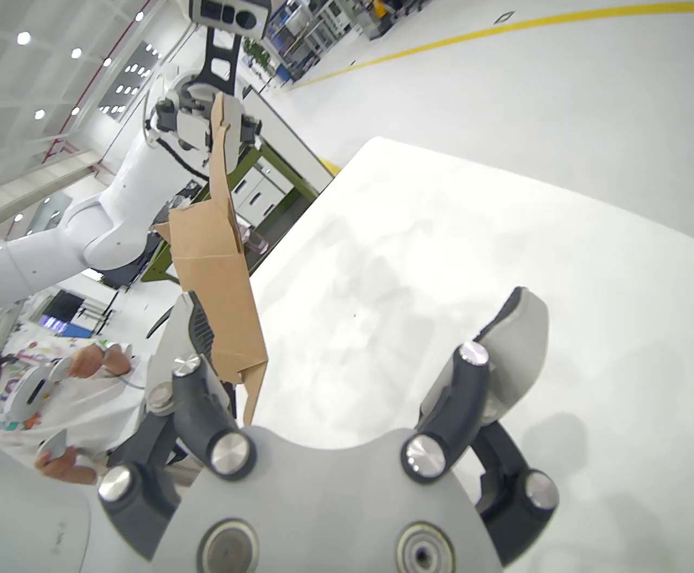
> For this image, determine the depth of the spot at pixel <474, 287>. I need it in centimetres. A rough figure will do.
29cm.
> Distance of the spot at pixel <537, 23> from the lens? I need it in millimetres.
1384mm.
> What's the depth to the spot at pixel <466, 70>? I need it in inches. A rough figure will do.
65in.
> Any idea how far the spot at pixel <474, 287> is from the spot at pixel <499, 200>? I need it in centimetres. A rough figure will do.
12cm.
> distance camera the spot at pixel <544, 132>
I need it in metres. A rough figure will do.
1.04m.
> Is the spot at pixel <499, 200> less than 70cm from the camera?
Yes.
